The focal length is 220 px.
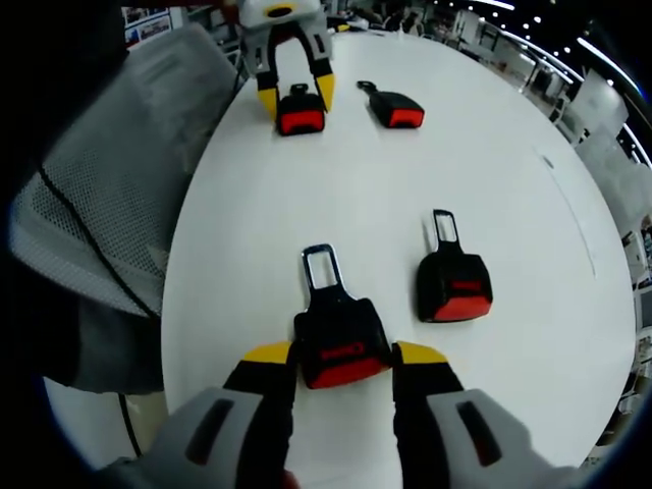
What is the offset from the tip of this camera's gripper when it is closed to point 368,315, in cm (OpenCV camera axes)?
(1.5, -2.6, -1.0)

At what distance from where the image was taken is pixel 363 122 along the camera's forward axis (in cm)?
22.6

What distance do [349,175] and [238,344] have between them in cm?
16.4

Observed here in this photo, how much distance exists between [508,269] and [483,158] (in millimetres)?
158

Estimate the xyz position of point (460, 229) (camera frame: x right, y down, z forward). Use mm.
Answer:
(113, -18, 167)

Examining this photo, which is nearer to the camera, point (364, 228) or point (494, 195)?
point (364, 228)

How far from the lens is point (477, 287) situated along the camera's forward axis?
117mm

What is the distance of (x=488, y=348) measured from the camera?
0.409 ft

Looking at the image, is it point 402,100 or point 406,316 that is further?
point 402,100

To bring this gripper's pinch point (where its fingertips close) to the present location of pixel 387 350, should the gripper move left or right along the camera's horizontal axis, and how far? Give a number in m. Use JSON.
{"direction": "right", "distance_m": 0.026}

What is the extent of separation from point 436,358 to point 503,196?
0.721ft

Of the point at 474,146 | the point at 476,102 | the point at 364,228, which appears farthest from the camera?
the point at 476,102

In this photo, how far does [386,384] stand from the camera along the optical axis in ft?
0.39

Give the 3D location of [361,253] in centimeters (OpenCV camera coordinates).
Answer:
(2.0, 0.2, 15.5)

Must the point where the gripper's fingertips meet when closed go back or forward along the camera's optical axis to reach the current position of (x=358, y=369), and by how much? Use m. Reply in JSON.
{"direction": "back", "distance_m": 0.023}

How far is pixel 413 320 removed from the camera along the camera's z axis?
0.14m

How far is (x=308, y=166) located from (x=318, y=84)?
0.11 metres

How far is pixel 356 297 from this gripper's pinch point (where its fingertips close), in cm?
3.6

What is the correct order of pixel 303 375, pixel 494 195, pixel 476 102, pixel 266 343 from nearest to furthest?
pixel 303 375
pixel 266 343
pixel 494 195
pixel 476 102

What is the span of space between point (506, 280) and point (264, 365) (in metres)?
0.20

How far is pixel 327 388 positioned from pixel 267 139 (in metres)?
0.24

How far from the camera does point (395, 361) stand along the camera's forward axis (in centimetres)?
9.3

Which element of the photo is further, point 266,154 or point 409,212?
point 266,154

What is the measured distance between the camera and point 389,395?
0.375ft

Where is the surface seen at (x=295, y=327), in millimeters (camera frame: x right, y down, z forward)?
(-22, 45, 119)

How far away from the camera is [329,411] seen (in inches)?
4.32

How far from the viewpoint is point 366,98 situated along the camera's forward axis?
0.26 m
